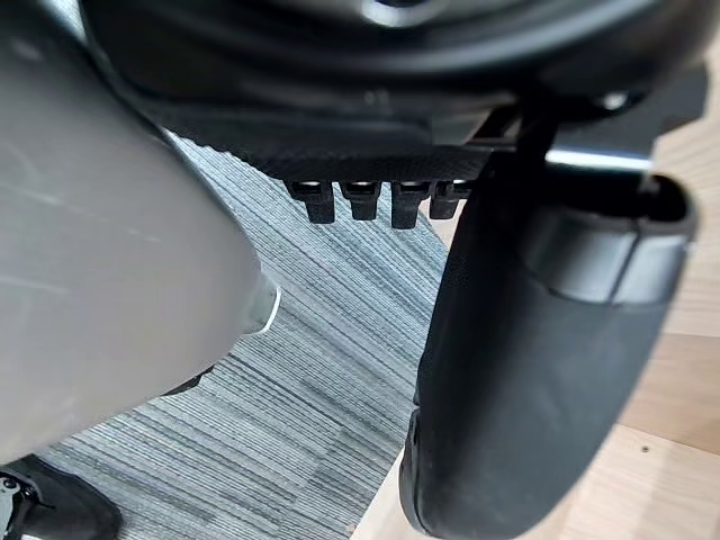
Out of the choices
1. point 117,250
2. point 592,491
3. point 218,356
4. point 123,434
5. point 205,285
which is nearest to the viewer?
point 117,250

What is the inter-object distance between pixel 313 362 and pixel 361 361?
79 millimetres

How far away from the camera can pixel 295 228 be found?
49.8cm

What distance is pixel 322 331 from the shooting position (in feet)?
1.68

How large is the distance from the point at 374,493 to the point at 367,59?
24.50 inches

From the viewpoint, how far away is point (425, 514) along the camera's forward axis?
0.233 feet

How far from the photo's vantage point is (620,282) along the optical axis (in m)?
0.04

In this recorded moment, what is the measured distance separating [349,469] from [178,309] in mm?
517

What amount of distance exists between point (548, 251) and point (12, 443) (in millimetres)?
109

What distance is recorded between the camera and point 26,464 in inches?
14.01

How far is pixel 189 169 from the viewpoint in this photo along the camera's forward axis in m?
0.09

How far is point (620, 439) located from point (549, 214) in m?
0.70

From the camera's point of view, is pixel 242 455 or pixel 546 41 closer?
pixel 546 41

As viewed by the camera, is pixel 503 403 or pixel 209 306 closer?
pixel 503 403

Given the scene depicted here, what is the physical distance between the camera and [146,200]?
72 millimetres

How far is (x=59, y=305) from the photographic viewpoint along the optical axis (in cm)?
6.2

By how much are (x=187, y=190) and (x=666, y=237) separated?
0.10 m

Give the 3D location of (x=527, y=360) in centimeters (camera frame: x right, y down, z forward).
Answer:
(2.3, 1.1, 5.0)

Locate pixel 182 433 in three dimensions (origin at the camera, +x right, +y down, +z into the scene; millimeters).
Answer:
(-251, 193, 435)

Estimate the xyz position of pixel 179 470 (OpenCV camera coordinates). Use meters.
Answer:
(-0.254, 0.241, 0.432)

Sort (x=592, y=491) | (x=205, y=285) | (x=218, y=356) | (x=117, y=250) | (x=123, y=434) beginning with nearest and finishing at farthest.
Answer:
1. (x=117, y=250)
2. (x=205, y=285)
3. (x=218, y=356)
4. (x=123, y=434)
5. (x=592, y=491)

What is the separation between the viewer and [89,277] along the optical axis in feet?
0.22

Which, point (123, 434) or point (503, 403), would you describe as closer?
point (503, 403)
